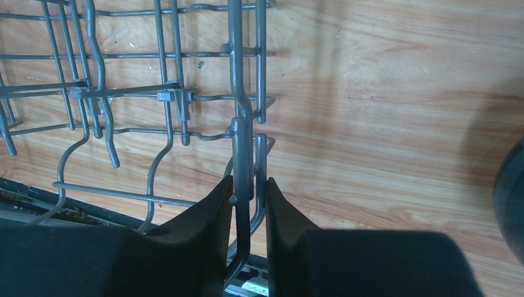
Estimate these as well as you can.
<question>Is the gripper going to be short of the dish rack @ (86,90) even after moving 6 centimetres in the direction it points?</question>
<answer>yep</answer>
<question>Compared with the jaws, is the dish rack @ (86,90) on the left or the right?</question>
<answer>left</answer>
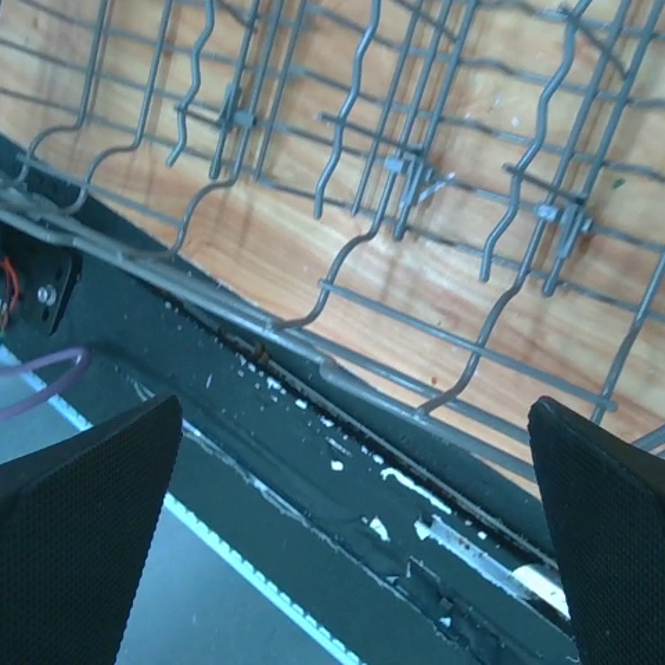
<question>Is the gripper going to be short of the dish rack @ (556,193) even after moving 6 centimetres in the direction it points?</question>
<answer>yep</answer>
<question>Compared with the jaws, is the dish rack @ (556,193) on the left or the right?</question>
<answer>right</answer>
